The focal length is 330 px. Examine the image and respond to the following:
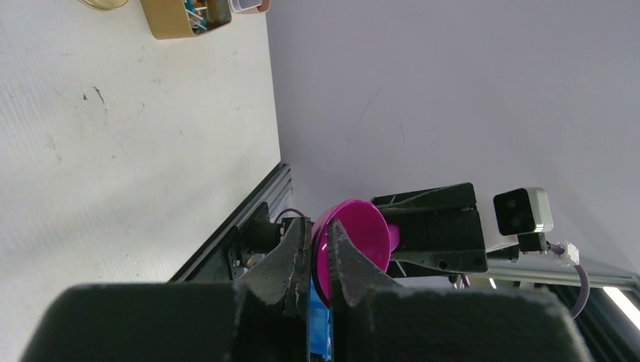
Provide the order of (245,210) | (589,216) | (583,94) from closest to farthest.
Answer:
(245,210) → (583,94) → (589,216)

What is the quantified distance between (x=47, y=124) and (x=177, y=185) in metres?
0.177

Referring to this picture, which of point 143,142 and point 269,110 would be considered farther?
point 269,110

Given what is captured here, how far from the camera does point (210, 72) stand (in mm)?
498

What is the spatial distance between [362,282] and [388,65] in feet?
2.527

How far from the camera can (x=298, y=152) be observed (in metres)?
0.893

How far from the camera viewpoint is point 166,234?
39.8cm

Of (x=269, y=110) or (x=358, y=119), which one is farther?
(x=358, y=119)

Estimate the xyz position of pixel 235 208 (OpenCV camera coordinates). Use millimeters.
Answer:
(-160, 42, 586)

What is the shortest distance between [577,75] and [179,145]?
0.764 metres

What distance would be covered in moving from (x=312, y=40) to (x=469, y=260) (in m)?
0.653

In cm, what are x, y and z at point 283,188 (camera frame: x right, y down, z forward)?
(-10.6, 1.0, 85.2)

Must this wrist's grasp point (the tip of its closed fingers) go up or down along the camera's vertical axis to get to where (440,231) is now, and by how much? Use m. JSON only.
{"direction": "down", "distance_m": 0.025}

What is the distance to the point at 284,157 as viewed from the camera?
0.903 metres

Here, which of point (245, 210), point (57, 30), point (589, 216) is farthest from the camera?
point (589, 216)

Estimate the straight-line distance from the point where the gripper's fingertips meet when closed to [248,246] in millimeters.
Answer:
500

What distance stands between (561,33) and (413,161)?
396mm

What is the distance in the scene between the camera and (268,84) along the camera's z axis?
75.1cm

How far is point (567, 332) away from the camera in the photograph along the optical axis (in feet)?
0.104

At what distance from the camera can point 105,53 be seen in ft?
1.000

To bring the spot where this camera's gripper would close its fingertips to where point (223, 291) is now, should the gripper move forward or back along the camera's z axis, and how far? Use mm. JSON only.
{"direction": "back", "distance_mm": 116}

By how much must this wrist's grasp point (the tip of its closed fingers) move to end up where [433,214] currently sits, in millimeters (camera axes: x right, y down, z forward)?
(106, 10, 163)

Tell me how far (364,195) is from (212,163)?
1.627 ft

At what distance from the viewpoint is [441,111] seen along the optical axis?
78.3 centimetres

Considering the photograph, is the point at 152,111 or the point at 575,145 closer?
the point at 152,111

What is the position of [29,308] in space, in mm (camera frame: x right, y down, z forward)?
(-219, 92, 240)

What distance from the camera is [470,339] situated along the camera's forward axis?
0.030m
